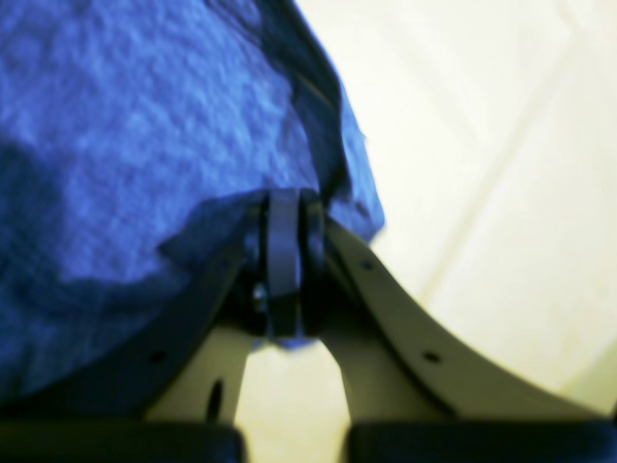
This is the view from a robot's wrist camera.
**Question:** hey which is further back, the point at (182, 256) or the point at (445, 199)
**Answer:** point at (445, 199)

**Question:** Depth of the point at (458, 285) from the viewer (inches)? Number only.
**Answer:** 8.1

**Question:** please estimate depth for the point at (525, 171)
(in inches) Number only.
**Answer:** 8.1

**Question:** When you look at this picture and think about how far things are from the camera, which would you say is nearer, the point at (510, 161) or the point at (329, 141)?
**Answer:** point at (329, 141)

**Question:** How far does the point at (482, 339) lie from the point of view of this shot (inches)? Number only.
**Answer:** 9.3

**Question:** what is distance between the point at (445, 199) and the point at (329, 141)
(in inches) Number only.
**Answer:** 3.3

